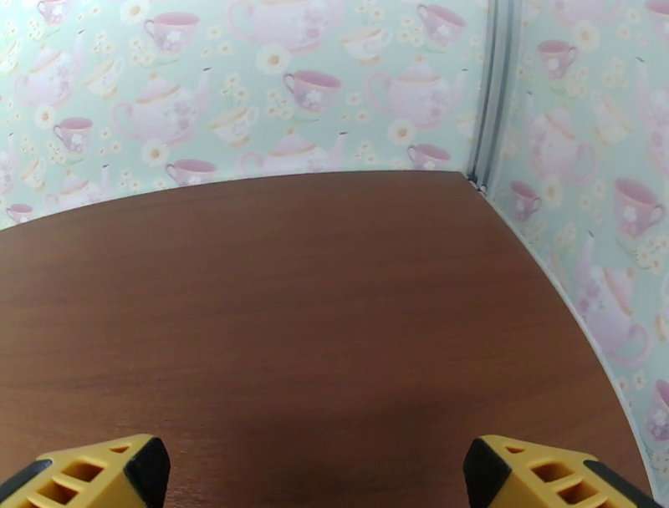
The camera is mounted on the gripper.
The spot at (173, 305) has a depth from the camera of 25.3 centimetres.
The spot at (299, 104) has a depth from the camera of 38.8 centimetres.
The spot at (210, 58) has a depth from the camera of 32.9 centimetres.
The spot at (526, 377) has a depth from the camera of 20.7 centimetres.
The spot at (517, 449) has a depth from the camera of 7.5 centimetres.
